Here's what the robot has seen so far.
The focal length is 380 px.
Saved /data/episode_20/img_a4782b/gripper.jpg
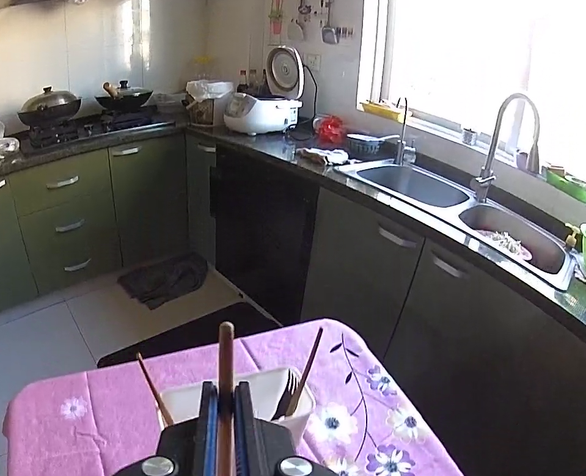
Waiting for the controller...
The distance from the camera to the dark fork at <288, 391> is 0.4 m.
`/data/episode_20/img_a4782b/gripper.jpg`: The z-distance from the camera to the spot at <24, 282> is 1.5 m.
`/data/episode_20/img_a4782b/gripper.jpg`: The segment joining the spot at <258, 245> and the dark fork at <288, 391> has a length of 1.2 m.
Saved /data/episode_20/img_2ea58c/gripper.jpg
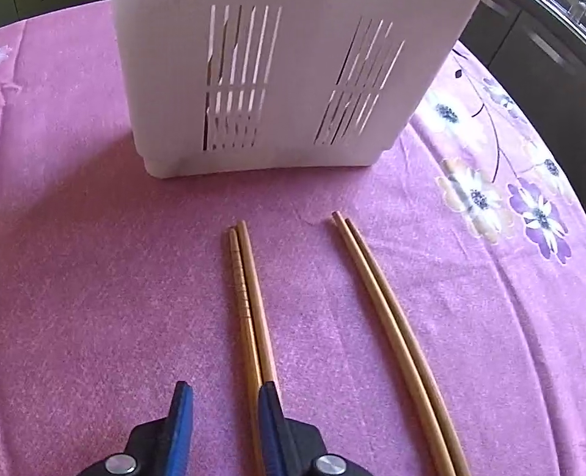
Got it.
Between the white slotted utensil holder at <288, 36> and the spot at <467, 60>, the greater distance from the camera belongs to the spot at <467, 60>.
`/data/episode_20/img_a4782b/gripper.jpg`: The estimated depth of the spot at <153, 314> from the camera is 1.7 m.
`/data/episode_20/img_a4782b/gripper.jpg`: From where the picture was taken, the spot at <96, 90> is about 1.8 m away.
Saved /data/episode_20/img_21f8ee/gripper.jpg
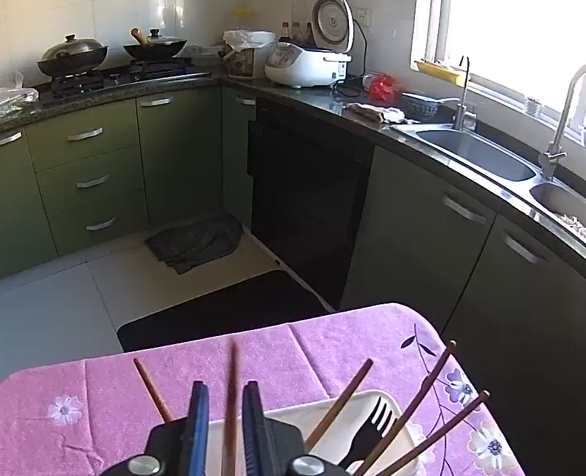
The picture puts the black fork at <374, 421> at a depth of 0.2 m.
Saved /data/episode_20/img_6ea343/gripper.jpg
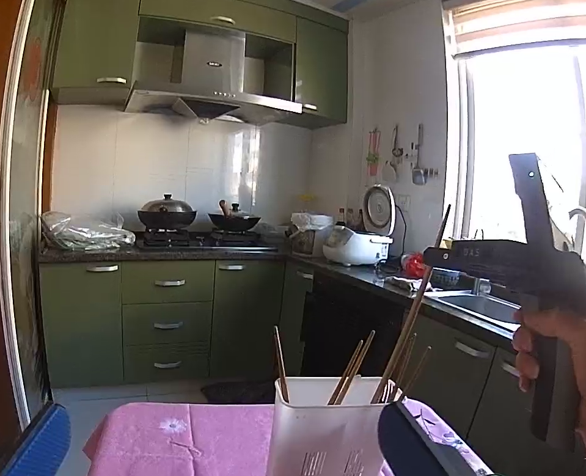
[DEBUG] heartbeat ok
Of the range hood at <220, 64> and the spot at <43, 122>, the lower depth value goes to the spot at <43, 122>.
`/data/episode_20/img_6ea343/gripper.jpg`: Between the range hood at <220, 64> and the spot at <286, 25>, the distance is 0.5 m.
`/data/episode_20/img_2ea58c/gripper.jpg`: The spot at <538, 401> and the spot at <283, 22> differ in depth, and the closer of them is the spot at <283, 22>.
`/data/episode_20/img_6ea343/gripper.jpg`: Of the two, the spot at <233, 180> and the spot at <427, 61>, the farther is the spot at <233, 180>.
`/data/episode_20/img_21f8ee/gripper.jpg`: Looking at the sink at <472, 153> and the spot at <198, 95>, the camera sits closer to the sink at <472, 153>.
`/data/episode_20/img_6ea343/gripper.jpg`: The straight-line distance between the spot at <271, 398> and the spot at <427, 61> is 2.1 m.
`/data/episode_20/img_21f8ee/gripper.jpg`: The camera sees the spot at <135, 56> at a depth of 1.5 m.
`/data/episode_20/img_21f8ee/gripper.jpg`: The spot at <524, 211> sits 0.7 m from the camera.
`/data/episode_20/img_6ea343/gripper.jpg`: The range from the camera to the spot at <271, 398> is 1.9 m.
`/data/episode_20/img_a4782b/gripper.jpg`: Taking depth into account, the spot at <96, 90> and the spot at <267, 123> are 1.1 m apart.
